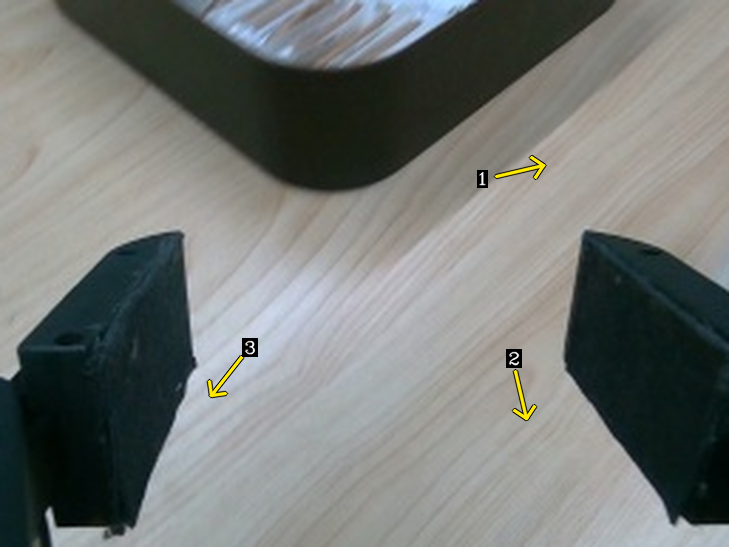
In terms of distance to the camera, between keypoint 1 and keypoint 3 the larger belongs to keypoint 1.
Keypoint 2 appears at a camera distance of 8.2 in.
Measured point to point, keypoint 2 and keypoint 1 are 4.7 in apart.
